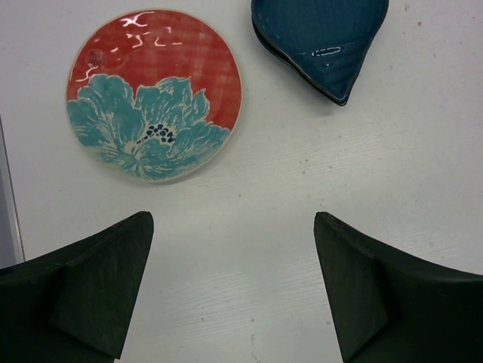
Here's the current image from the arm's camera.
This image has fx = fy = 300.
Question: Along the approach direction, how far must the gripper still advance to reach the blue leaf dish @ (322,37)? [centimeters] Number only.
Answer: 27.1

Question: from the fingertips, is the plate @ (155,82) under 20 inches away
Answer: yes

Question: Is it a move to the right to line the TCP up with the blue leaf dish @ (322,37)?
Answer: yes

